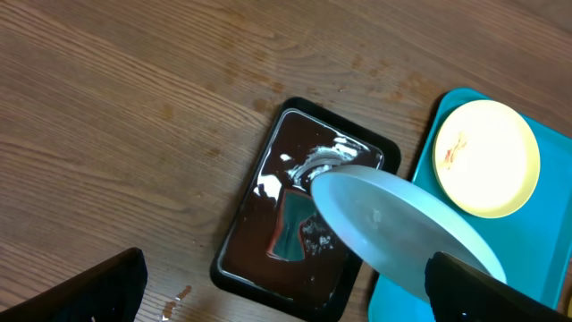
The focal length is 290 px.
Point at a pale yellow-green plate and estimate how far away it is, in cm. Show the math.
Pixel: (485, 148)
Opposite edges: (447, 119), (527, 200)
Size in pixels = √((527 − 447)² + (200 − 119)²) = 114 px
Real size ≈ 18.6 cm
Distance = focal length × real size ÷ size in pixels = 290 × 18.6 ÷ 114 = 47.3 cm
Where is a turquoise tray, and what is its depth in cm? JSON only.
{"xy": [527, 236], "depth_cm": 47.8}
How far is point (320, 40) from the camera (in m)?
0.448
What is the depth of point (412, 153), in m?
0.460
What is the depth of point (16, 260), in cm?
36.3
